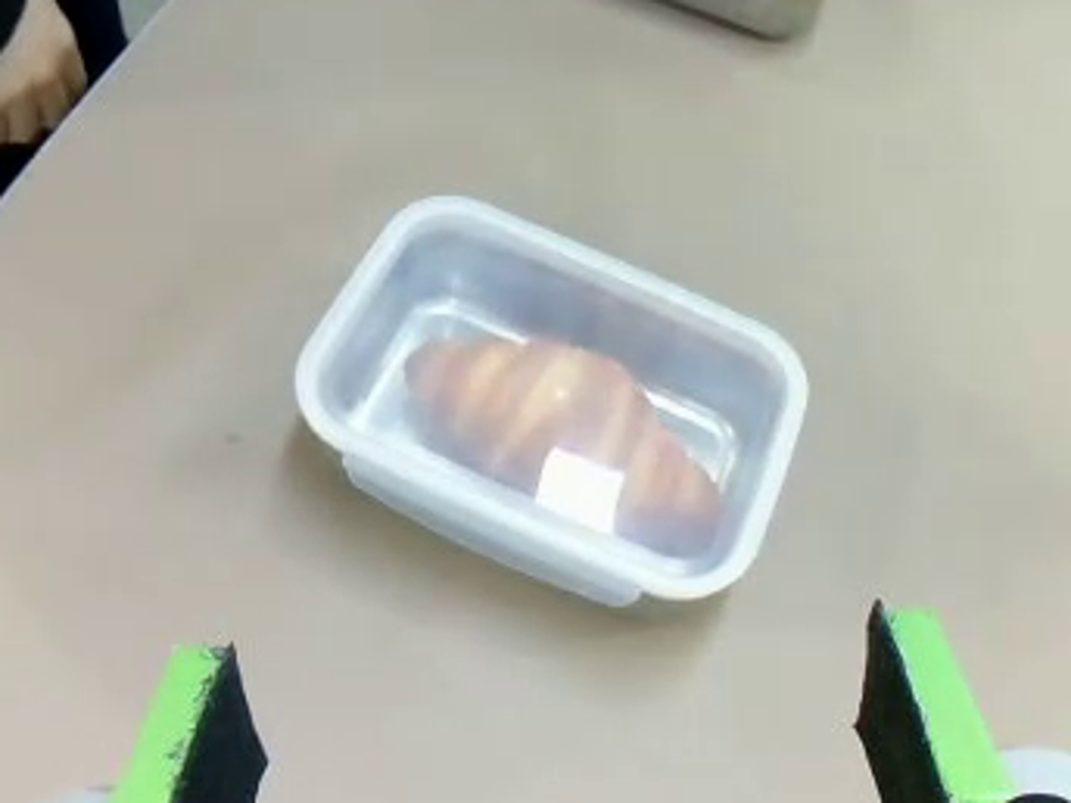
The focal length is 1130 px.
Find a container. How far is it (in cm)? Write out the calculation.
Pixel: (502, 378)
Endpoints: (331, 310), (772, 506)
Apparent span = √((772 − 331)² + (506 − 310)²) = 483 px
Physical span ≈ 19.7 cm
Depth = focal length × physical span ÷ apparent span = 1130 × 19.7 ÷ 483 = 46.1 cm
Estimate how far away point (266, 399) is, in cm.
48.9
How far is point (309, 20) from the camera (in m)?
0.623
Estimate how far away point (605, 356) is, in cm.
51.2
